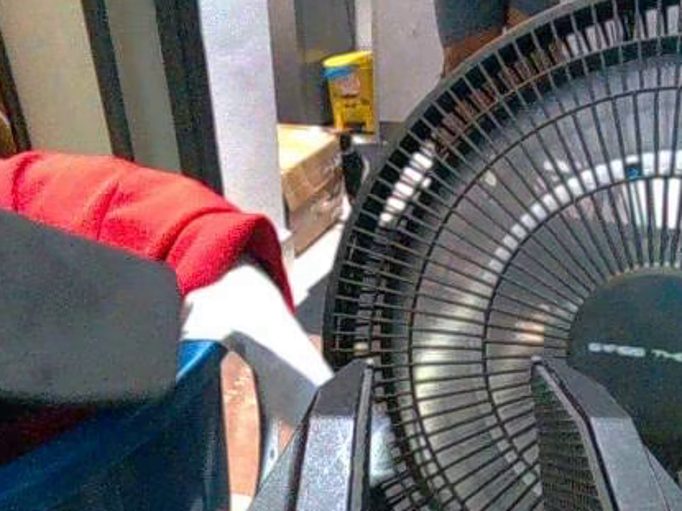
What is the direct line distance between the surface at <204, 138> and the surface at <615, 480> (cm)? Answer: About 109.5 cm
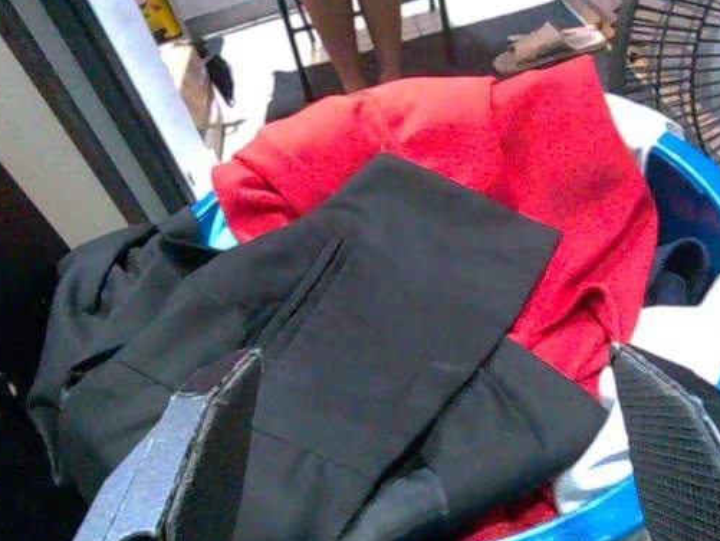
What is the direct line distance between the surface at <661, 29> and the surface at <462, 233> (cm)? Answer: About 21.5 cm
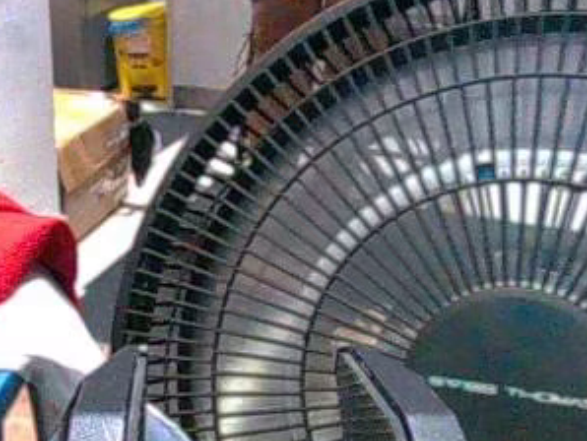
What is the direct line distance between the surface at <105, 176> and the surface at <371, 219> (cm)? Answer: About 123.8 cm
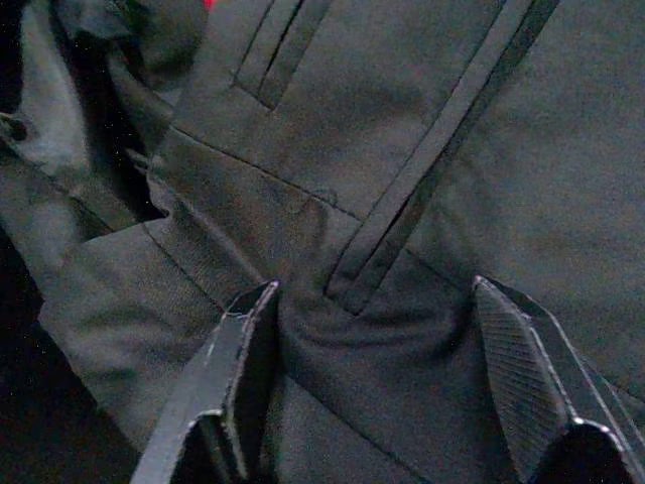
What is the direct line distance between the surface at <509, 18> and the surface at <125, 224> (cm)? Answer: About 11.9 cm
